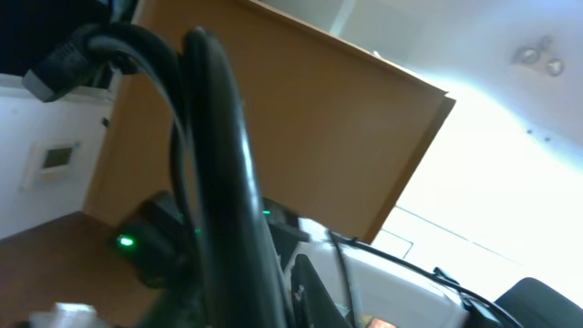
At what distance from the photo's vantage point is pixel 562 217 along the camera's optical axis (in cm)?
237.4

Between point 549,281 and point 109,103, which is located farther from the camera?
point 549,281

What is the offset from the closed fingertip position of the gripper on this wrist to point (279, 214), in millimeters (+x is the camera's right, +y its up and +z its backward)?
(-12, -17, -206)

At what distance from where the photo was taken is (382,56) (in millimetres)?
2226

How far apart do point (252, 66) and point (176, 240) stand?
2.073 feet

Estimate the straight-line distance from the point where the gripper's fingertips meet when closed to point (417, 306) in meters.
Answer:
0.24

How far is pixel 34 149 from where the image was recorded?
0.68 m

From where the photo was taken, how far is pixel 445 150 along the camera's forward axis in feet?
7.84

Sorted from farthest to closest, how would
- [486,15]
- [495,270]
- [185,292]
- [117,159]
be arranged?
[495,270] > [486,15] > [117,159] > [185,292]

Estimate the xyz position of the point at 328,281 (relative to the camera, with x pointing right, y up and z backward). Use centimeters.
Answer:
(3.4, -10.8, -27.4)

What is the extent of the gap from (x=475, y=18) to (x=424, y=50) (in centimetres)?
42.1

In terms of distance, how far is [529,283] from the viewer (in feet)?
6.69

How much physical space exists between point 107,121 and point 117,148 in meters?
0.09

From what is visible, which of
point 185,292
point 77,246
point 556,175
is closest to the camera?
point 185,292

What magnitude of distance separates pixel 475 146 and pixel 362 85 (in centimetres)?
204.5

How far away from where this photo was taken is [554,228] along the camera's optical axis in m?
2.40

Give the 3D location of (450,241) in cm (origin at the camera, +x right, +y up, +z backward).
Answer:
(136.6, -66.6, -253.5)

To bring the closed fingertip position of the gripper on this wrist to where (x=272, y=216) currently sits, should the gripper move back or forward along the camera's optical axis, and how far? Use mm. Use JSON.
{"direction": "forward", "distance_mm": 196}

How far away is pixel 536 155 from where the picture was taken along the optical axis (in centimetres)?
231.9

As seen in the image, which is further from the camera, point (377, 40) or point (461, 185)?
point (461, 185)

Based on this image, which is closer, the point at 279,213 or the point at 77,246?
the point at 279,213

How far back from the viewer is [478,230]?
248.7cm

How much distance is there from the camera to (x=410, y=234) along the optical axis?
8.437 ft

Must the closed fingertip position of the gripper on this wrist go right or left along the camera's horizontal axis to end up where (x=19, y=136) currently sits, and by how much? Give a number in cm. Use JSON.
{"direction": "left", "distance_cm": 58.9}

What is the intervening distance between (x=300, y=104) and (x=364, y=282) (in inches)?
23.47

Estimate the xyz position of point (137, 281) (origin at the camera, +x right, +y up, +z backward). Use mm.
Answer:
(-408, -306, -772)

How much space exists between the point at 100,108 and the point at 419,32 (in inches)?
86.49
